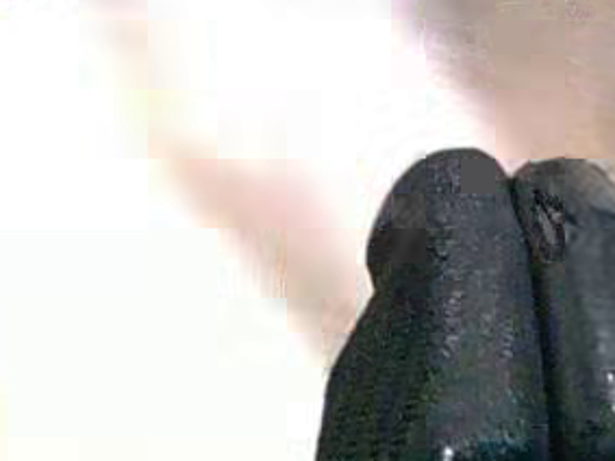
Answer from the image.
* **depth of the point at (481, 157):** 9 cm
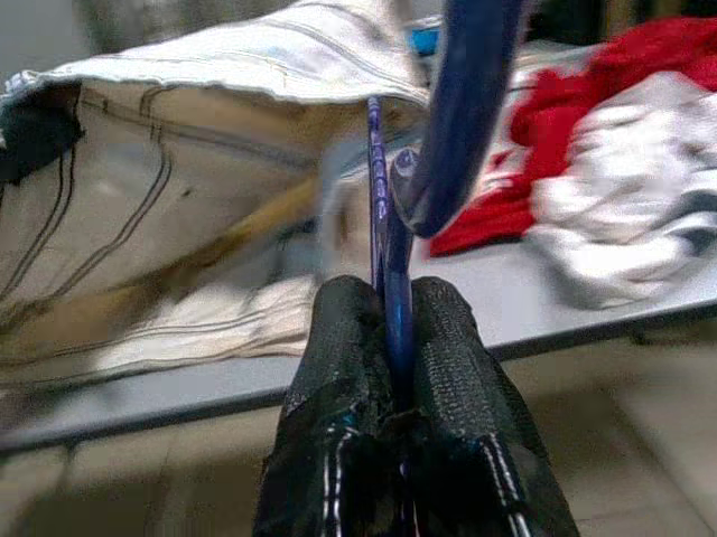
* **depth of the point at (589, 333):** 27 cm
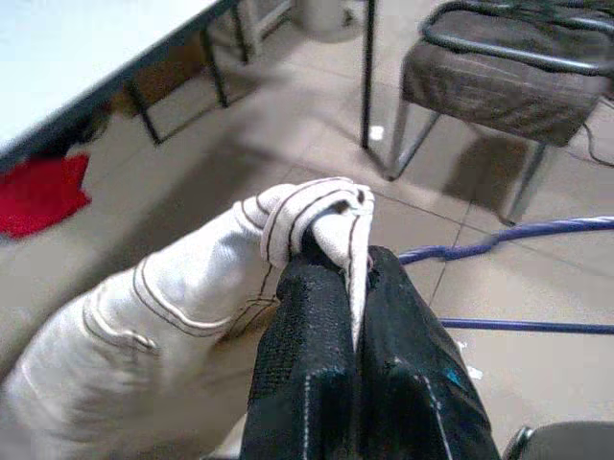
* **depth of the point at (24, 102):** 29 cm
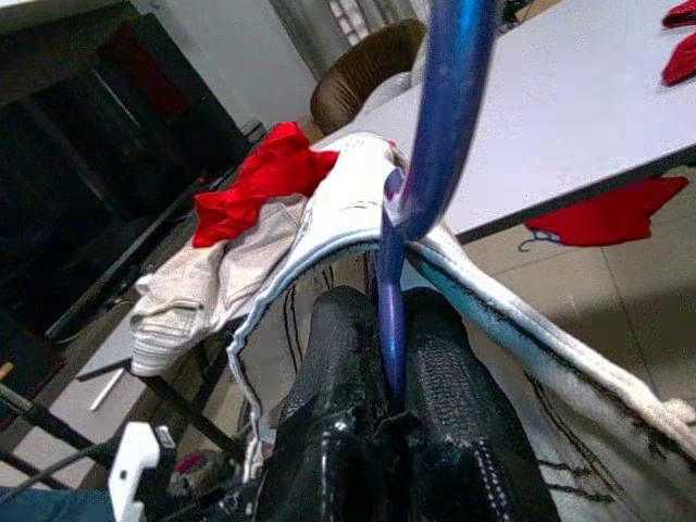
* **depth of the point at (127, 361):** 72 cm
